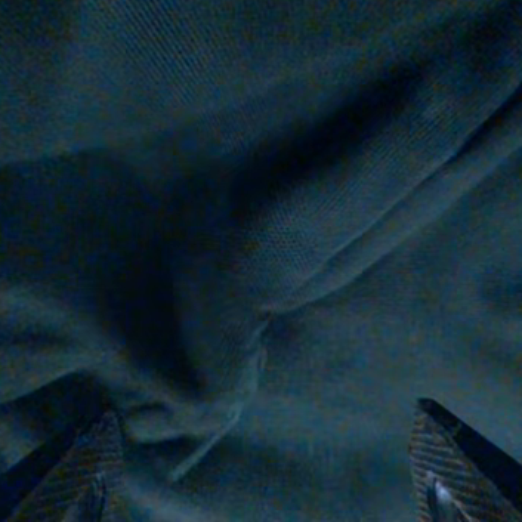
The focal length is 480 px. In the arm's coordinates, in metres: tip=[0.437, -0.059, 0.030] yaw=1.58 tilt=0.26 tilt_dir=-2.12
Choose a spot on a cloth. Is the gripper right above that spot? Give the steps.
Cloth: pixel (243, 213)
Where the gripper would land: (295, 340)
Gap right in the picture ≈ -0.012 m
Gap up in the picture ≈ 0.036 m
Picture right, in the arm's axes = (cos(yaw), sin(yaw)) = (cos(1.58), sin(1.58)) = (-0.009, 1.000)
Picture up, in the arm's axes = (-sin(yaw), cos(yaw)) = (-1.000, -0.009)
Move = gap right × picture right + gap up × picture up = -0.012 × (-0.009, 1.000) + 0.036 × (-1.000, -0.009) = (-0.036, -0.012) m
Goal = tip + move = (0.437, -0.059) + (-0.036, -0.012) = (0.401, -0.071) m
Distance to move = √((-0.036)² + (-0.012)²) = 0.038 m
Lined up (within 0.02 m)? 0.038 ≥ 0.02, so no
